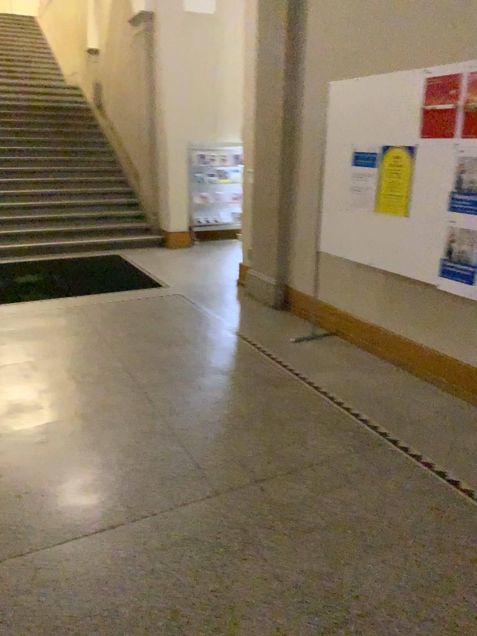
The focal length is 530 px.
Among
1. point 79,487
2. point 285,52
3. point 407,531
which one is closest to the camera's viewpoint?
point 407,531

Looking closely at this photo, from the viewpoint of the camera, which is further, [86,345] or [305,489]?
[86,345]

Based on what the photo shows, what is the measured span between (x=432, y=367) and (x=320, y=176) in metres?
1.69

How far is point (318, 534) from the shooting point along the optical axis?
2.15m

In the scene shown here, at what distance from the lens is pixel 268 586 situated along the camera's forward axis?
1889 mm

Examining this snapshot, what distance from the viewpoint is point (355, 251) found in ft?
11.9

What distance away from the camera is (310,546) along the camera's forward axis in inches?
82.0

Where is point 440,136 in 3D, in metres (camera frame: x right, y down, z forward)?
(1.11, -0.96, 2.88)

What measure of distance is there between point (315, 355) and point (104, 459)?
1.90m

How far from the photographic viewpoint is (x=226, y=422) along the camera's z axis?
3.01m

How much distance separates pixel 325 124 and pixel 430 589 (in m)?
3.04

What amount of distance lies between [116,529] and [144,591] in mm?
354

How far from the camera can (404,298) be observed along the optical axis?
12.1 ft

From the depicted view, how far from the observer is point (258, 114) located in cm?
491

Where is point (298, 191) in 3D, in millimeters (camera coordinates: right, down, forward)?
(541, -1069, 4699)

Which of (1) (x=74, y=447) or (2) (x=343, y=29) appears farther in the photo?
(2) (x=343, y=29)

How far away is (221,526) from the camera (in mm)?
2182

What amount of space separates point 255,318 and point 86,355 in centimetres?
157

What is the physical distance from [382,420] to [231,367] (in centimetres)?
114

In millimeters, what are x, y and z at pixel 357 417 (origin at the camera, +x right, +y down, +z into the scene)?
(705, 623, 3086)

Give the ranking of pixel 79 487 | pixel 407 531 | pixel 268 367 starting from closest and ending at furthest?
pixel 407 531 → pixel 79 487 → pixel 268 367

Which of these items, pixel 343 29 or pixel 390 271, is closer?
pixel 390 271

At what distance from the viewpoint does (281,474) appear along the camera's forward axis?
8.34 feet
